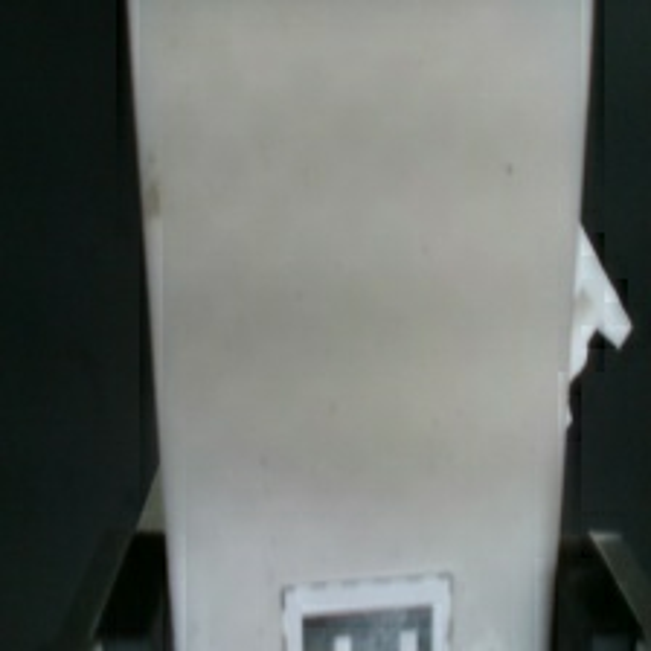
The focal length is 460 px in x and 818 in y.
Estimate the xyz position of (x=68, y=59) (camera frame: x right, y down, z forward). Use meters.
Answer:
(-0.120, -0.067, 0.212)

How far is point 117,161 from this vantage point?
220 mm

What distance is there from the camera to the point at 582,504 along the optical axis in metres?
0.264

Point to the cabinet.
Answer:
(350, 292)

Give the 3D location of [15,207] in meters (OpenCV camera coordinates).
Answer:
(-0.151, -0.030, 0.221)

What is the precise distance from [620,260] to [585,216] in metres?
0.025

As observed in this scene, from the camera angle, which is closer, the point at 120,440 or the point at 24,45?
the point at 24,45

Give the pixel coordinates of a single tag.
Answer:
(370,617)

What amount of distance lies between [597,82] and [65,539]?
0.307 meters

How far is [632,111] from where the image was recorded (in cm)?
22.9

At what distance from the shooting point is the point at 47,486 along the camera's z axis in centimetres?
24.6

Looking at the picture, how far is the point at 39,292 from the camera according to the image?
0.750ft

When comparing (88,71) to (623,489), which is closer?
(88,71)

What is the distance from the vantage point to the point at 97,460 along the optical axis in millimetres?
245

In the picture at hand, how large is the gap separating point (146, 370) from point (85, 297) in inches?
1.39

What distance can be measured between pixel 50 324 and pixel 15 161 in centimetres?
4.6

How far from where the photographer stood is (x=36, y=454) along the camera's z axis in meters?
0.243

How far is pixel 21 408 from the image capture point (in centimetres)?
23.8
